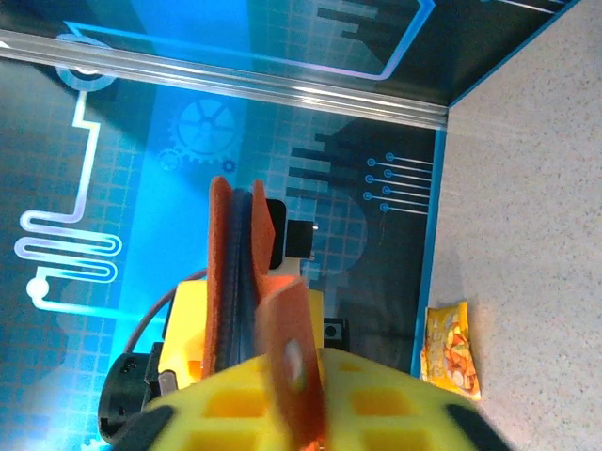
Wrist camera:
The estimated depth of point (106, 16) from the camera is 627 millimetres.
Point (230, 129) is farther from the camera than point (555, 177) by 349 millimetres.
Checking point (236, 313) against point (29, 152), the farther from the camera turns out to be point (29, 152).
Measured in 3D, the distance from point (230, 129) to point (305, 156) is 165 millimetres.
